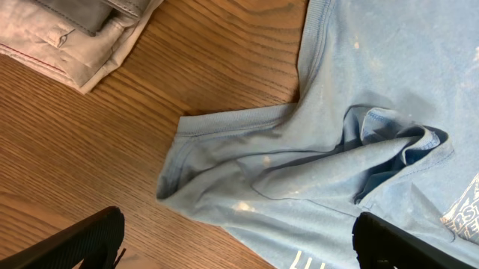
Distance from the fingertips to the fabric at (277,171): 12.9 centimetres.
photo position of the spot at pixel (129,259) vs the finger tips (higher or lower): Lower.
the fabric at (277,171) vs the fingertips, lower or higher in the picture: Higher.
